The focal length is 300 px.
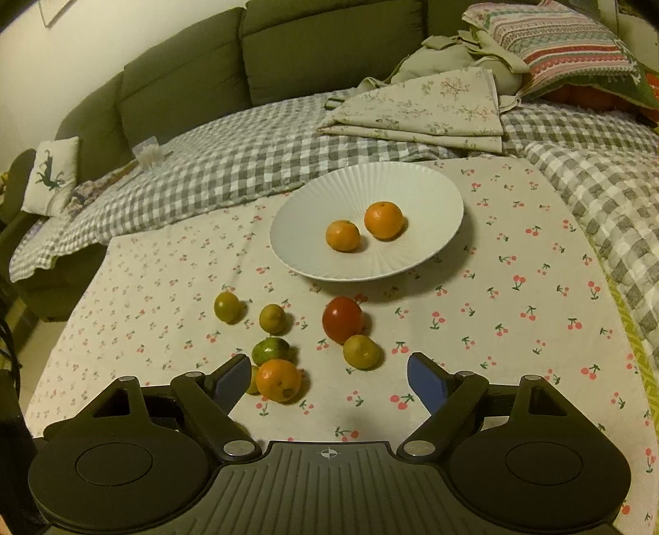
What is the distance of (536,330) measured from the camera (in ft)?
0.682

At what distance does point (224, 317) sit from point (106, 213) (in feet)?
1.692

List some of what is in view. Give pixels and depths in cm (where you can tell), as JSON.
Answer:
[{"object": "tomato", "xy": [343, 319], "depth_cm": 24.6}, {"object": "plate", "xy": [313, 231], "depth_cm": 35.3}, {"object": "grey checked blanket", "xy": [247, 165], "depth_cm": 47.9}, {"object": "dark green sofa", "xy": [185, 87], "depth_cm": 81.5}, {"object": "striped pillow", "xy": [556, 45]}, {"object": "loose orange", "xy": [278, 381], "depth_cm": 22.3}]

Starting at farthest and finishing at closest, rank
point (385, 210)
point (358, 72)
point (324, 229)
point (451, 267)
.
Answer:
point (358, 72), point (324, 229), point (385, 210), point (451, 267)

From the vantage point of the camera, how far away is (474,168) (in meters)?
0.358

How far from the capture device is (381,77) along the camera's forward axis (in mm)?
704

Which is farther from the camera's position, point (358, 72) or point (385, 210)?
point (358, 72)

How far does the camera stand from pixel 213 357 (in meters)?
0.287

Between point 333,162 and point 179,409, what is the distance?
0.424 meters

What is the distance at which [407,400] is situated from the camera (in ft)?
0.691

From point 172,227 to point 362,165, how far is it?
360 millimetres

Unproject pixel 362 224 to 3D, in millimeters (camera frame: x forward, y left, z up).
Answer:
(359, -38, 71)

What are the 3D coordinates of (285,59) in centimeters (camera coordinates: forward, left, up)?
(74.4, 13.6, 68.3)

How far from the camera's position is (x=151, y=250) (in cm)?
48.5

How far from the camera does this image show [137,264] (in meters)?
0.466

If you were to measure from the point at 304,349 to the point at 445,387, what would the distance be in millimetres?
188

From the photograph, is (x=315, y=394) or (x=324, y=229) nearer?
(x=315, y=394)

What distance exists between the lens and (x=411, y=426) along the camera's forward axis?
0.641 feet
